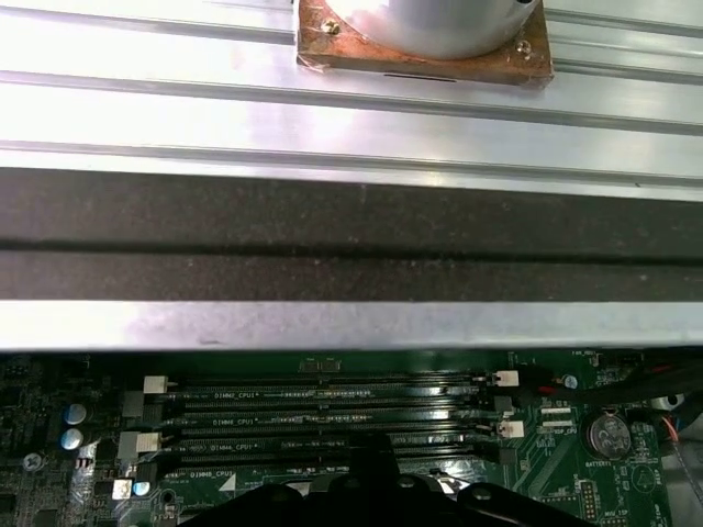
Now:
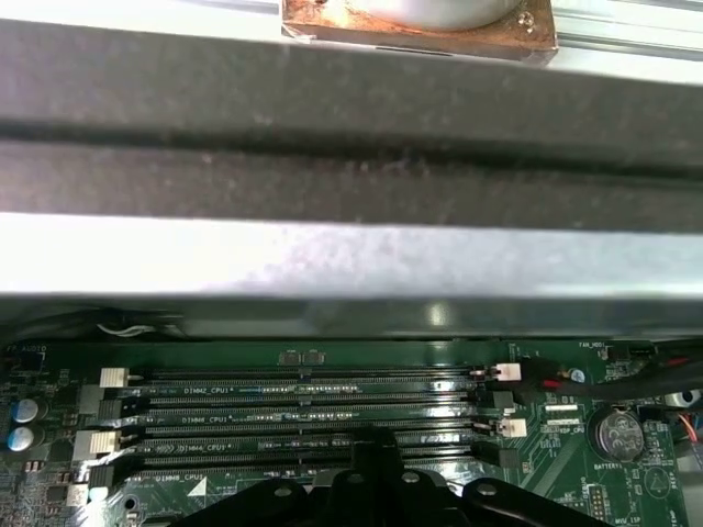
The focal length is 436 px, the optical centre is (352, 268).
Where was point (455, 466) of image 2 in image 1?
[459, 463]
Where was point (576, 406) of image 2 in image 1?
[569, 409]
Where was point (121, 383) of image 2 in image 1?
[162, 390]
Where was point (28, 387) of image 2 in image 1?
[74, 392]
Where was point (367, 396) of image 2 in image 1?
[379, 401]
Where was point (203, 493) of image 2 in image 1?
[233, 488]
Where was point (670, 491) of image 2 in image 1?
[655, 486]
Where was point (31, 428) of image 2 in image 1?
[80, 430]
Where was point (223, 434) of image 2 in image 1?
[250, 435]
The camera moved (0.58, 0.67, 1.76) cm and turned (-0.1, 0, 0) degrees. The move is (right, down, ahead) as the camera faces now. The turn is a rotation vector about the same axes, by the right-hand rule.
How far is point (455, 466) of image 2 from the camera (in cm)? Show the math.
In image 1: (459, 463)
Lens distortion: small
Corrected for the turn = (459, 463) rotated by (0.1, 0, 0) degrees = (459, 462)
Disparity in x = 459 - 455 = 4 px, too small to triangulate
Depth by eye ≈ 16.9 cm
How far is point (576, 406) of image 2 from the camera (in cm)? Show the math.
In image 1: (569, 409)
Lens distortion: small
Corrected for the turn = (569, 409) rotated by (0.1, 0, 0) degrees = (569, 408)
Disparity in x = 569 - 576 = -7 px, too small to triangulate
Depth by eye ≈ 18.3 cm
